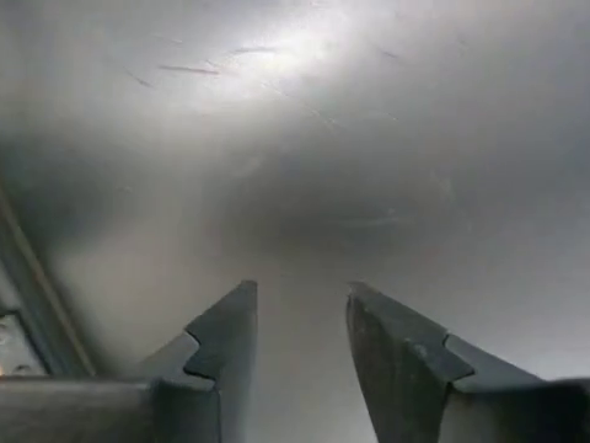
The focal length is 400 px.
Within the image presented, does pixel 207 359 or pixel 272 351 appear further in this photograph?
pixel 272 351

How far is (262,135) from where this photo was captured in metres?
0.173

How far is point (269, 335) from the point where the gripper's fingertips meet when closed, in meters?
0.090

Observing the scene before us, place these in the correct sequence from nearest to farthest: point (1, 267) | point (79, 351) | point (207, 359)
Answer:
point (207, 359)
point (1, 267)
point (79, 351)

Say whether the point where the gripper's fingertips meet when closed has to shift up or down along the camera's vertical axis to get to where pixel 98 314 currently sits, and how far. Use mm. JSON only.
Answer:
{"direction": "down", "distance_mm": 26}

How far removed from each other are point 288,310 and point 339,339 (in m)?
0.028

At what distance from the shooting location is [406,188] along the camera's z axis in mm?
178

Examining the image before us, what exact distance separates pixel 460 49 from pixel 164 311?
0.175 metres

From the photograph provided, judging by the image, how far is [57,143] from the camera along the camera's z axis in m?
0.174

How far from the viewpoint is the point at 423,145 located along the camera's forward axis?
174 mm

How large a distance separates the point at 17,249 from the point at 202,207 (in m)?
0.090

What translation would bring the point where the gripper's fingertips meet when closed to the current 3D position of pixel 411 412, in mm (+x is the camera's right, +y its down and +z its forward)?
(18, 12, -43)

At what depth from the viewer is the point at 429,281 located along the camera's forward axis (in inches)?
7.32

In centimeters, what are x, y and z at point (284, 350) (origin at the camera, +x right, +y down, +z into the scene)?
(-0.6, 6.2, 19.3)

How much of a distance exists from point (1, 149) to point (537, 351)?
26.7 centimetres

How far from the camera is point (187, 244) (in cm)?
18.3

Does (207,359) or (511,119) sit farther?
(511,119)

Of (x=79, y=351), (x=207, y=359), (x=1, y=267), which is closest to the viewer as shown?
(x=207, y=359)

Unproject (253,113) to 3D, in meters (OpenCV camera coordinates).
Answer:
(-0.018, -0.046, 0.172)

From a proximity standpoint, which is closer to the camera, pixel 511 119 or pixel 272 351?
pixel 511 119

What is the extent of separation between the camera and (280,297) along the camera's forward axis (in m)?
0.188

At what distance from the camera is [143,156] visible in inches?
6.89

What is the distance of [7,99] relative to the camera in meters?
0.170

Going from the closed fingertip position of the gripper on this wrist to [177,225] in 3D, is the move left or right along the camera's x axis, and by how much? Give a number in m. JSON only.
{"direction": "left", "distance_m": 0.056}

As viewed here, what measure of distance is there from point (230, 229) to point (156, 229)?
35 mm

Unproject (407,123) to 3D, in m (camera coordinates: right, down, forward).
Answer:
(0.047, -0.041, 0.172)

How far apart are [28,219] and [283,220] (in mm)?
122
